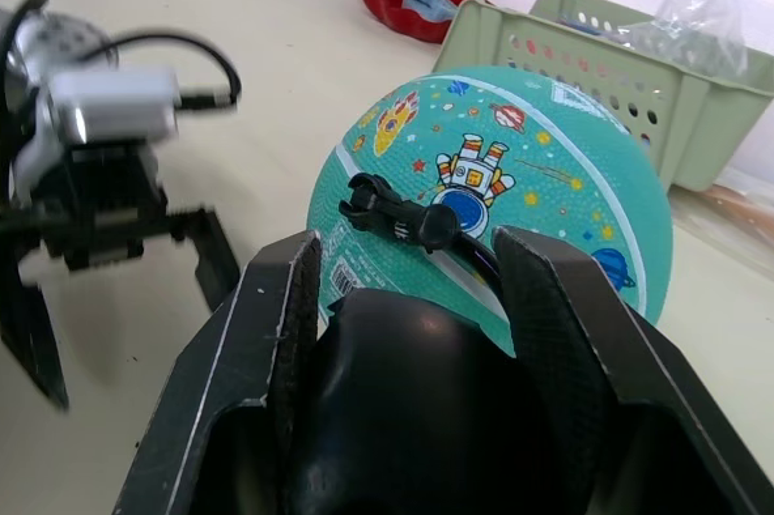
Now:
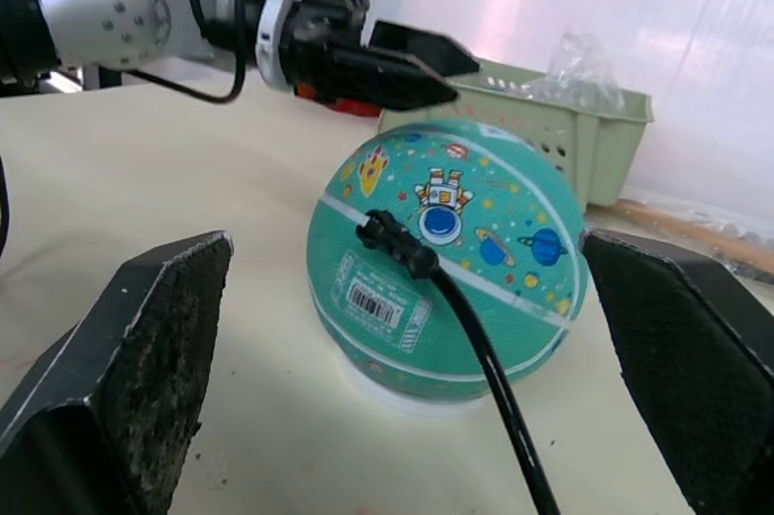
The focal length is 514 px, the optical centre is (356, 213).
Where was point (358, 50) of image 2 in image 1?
moved
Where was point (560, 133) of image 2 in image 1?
[655, 95]
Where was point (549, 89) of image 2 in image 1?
[652, 36]
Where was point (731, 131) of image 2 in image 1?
out of view
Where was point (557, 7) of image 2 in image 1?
out of view
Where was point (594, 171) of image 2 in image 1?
[688, 148]
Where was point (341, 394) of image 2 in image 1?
hidden
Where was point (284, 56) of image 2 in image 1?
moved
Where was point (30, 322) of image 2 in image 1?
out of view
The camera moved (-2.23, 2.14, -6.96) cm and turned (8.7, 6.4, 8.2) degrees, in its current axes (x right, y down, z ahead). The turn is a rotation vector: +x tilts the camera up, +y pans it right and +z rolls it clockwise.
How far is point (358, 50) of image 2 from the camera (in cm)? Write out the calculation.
In image 1: it moved, so can't triangulate
Estimated depth ≈ 26.0 cm
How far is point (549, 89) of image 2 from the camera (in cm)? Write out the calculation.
In image 1: (652, 36)
Lens distortion: small
Without the rotation = (652, 36) rotated by (-8.7, -6.4, -8.2) degrees = (550, 94)
Disparity in y = 94 − 89 = 5 px, too small to triangulate
Estimated depth ≈ 62.3 cm
